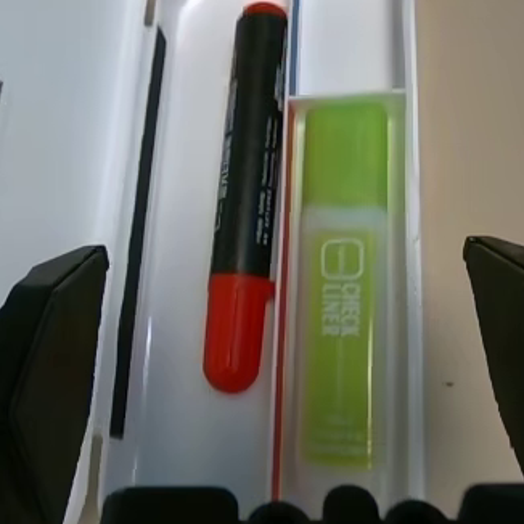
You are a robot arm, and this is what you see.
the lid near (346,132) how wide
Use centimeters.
2.4
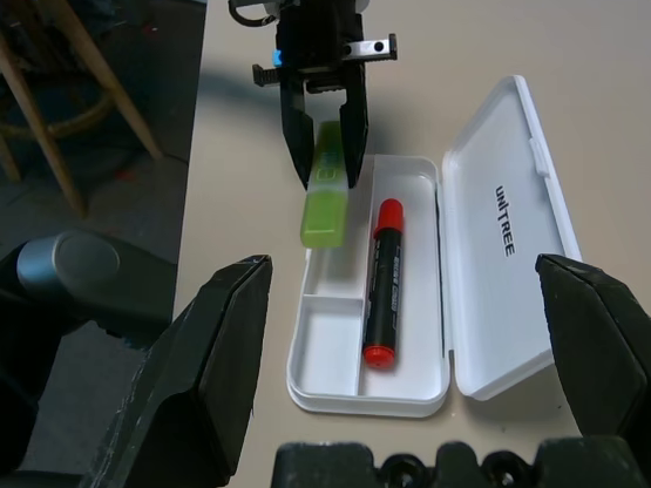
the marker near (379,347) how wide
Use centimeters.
1.7
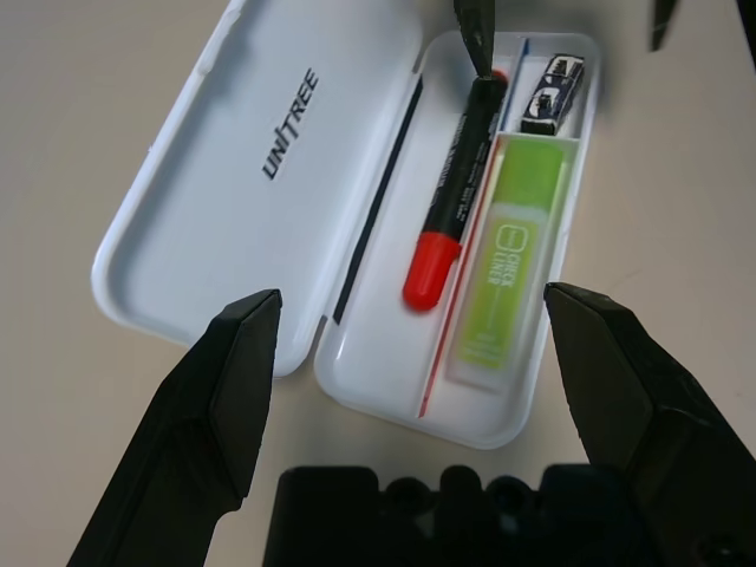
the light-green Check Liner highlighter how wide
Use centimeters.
2.4
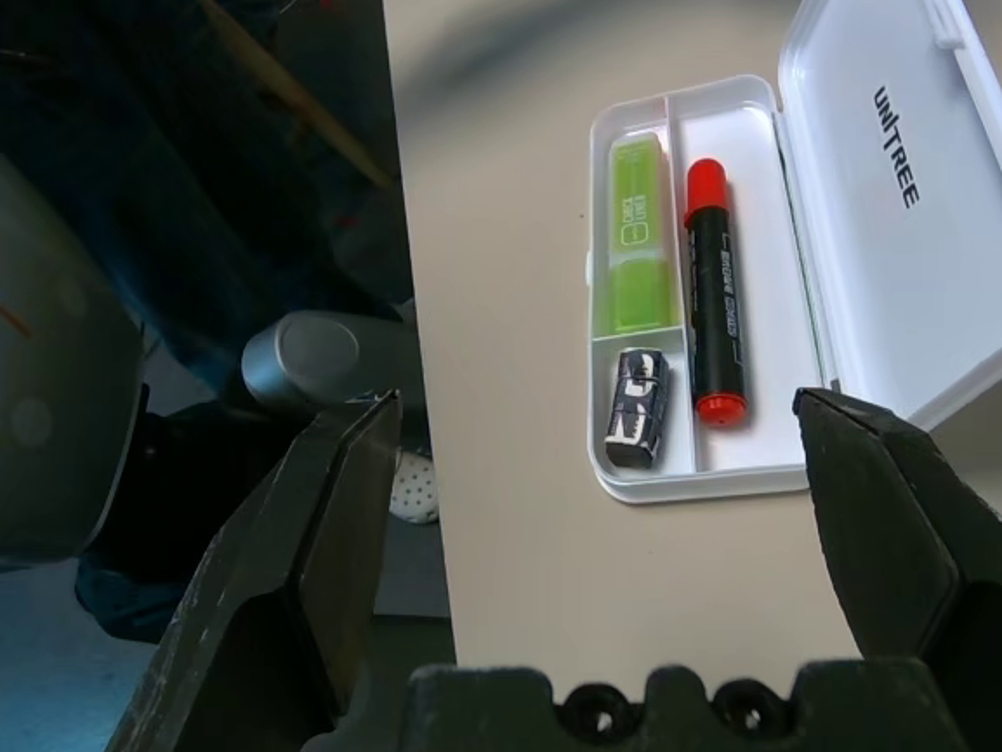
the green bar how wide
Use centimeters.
2.2
